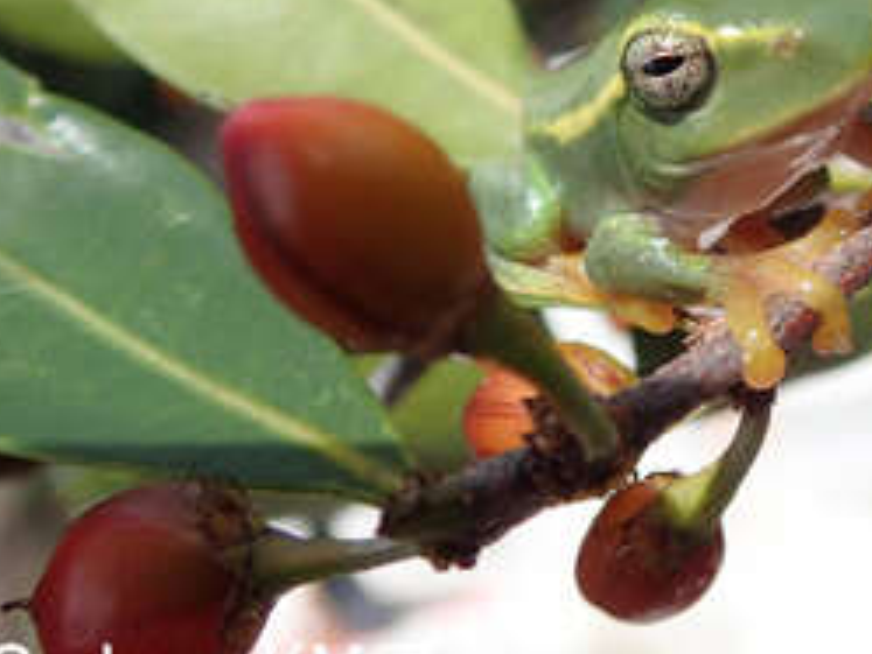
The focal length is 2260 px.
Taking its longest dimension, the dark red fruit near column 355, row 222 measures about 1.1cm.
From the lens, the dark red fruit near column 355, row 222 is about 7.6cm away.
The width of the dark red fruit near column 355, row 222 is 0.7cm.
